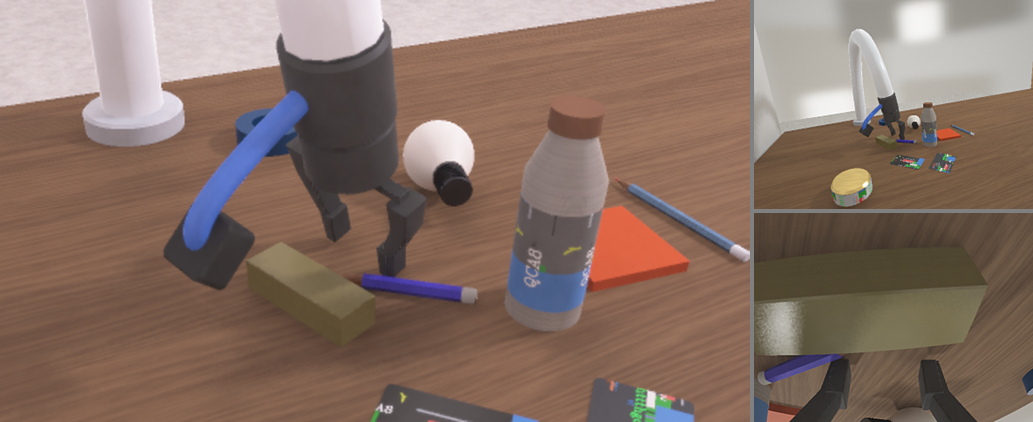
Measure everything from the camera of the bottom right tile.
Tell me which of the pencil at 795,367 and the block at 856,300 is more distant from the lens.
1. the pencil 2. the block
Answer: 1
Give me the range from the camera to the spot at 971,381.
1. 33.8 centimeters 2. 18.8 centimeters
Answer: 2
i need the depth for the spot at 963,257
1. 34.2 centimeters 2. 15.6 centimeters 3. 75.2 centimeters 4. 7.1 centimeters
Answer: 4
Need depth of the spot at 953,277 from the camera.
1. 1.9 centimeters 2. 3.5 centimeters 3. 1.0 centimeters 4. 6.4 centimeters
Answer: 4
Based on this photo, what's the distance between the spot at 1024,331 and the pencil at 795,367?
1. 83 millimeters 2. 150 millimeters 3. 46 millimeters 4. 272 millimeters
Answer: 2
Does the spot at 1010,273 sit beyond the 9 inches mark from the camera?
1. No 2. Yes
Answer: 1
